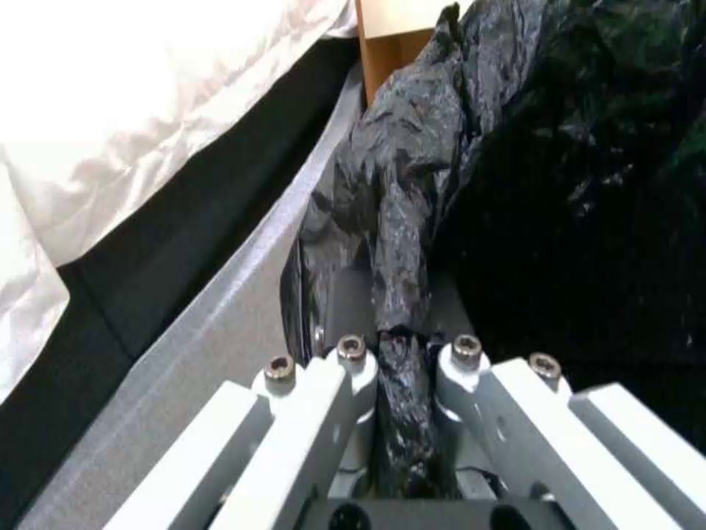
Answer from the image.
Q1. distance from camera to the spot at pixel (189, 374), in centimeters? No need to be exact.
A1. Approximately 46 cm.

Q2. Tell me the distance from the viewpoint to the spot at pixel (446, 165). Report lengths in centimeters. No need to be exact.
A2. Maybe 11 cm.

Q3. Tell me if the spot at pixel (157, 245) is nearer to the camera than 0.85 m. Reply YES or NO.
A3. YES

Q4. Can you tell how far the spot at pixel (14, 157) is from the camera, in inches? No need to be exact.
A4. Estimated at 10 in.

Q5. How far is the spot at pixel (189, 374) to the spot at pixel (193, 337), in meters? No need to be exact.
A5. Approximately 0.04 m.

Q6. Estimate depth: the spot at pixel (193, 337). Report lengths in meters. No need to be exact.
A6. It's about 0.46 m away.

